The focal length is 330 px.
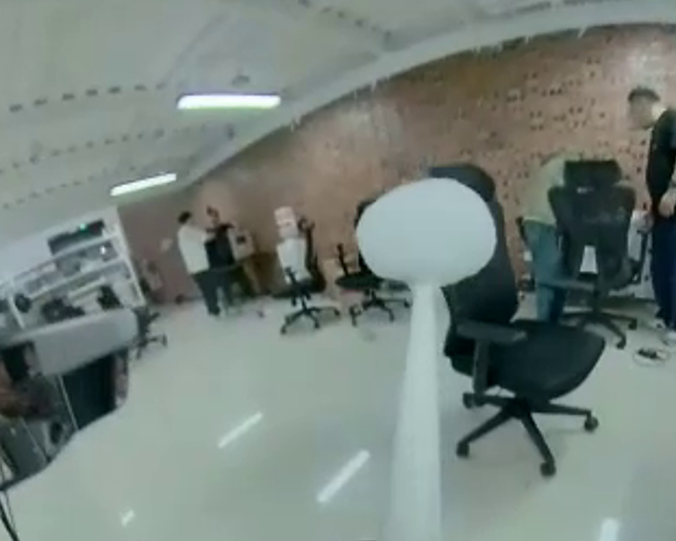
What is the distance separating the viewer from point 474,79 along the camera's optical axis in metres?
5.36

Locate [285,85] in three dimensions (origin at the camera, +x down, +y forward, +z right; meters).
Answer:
(-4.177, 7.548, -1.239)

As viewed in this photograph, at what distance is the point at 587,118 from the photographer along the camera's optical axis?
4.24m

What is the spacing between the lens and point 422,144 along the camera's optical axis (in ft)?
20.42

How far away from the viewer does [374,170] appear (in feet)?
23.09

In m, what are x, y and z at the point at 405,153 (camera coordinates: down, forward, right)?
(-2.321, 6.495, 1.237)

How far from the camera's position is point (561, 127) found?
14.870 feet

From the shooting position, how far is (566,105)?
4431 millimetres

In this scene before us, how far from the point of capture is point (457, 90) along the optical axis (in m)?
5.60

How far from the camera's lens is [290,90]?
779.3cm

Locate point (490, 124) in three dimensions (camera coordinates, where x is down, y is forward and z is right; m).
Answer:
(-2.604, 5.312, 2.433)

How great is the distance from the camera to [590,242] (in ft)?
8.10

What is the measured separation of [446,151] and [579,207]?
372.7 cm

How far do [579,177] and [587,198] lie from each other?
21.5cm
